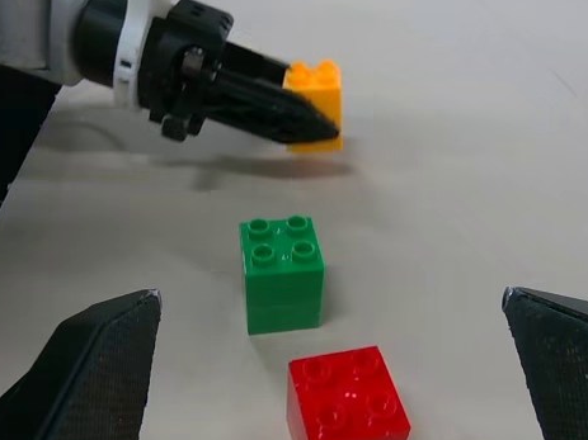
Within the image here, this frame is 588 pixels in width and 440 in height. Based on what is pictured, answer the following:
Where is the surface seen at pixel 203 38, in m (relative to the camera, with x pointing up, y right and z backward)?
(0.086, -0.043, -0.242)

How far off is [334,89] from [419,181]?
0.071m

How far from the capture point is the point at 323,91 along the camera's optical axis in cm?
27.1

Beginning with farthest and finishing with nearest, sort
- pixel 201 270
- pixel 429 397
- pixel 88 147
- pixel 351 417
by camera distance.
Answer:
pixel 88 147
pixel 201 270
pixel 429 397
pixel 351 417

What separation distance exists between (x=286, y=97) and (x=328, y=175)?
0.179ft

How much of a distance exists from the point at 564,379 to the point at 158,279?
7.12 inches

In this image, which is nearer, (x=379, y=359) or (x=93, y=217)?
(x=379, y=359)

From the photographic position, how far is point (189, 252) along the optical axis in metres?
0.240

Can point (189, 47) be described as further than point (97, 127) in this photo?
No

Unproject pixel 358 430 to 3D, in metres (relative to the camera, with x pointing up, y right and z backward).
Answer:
(-0.059, 0.018, -0.138)

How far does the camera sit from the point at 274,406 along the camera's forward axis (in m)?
0.185

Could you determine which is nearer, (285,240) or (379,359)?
(379,359)

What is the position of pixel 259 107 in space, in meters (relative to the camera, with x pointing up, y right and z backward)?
(0.056, -0.017, -0.253)

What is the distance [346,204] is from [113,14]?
0.487 ft

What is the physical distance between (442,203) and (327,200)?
6.3 centimetres

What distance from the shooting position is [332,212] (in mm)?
265

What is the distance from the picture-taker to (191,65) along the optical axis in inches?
9.54

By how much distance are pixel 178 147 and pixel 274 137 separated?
0.072 m

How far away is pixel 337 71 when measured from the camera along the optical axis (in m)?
0.284

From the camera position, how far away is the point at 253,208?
0.265 m

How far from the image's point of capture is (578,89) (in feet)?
1.273

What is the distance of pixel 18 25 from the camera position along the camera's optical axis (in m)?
0.238

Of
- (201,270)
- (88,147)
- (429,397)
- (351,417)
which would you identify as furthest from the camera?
(88,147)
